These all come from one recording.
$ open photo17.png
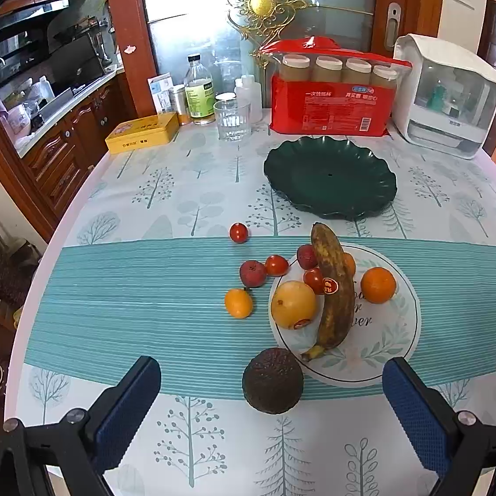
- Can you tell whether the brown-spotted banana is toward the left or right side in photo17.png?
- Right.
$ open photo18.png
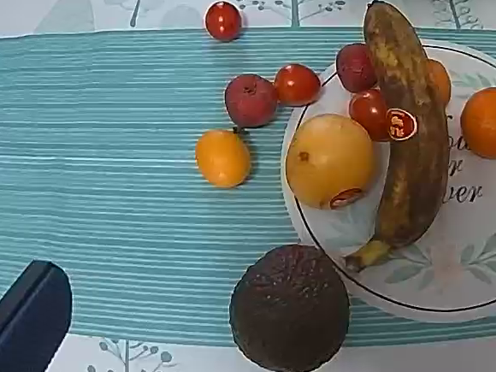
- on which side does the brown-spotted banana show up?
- Right.
